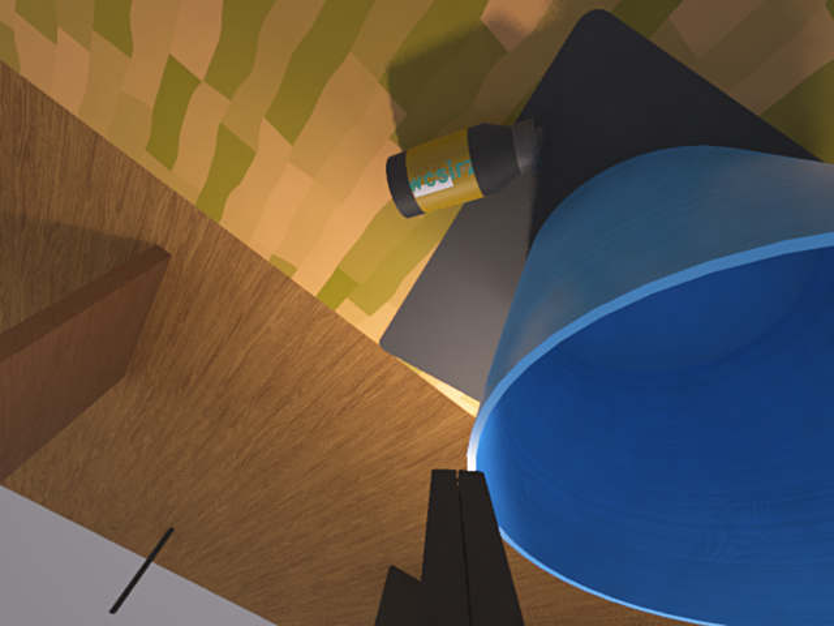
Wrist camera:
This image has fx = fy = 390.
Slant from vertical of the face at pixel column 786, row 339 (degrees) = 9
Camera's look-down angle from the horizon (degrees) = 52
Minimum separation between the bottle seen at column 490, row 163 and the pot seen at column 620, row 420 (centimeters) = 2.9
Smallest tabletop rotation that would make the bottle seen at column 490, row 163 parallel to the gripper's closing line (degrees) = 22
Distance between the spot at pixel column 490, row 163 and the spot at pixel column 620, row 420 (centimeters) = 22.8
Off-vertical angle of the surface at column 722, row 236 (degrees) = 7
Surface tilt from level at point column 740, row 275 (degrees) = 0
